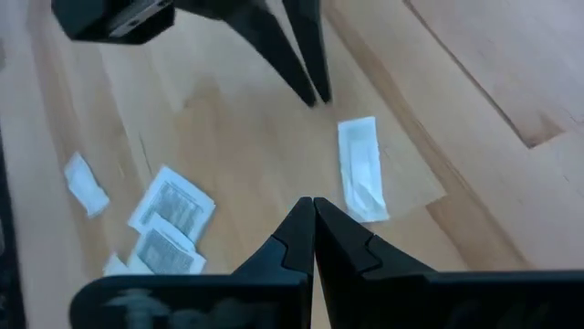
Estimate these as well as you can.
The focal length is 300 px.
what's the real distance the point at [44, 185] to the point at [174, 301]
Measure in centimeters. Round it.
Estimated: 30cm.
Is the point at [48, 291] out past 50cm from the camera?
No
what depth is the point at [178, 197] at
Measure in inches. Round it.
Roughly 8in from the viewpoint.
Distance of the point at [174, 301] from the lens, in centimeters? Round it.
The camera is 3cm from the point at [174, 301].
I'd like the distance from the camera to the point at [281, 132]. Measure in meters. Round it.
Looks like 0.19m.
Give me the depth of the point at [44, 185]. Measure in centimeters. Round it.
Estimated at 26cm.
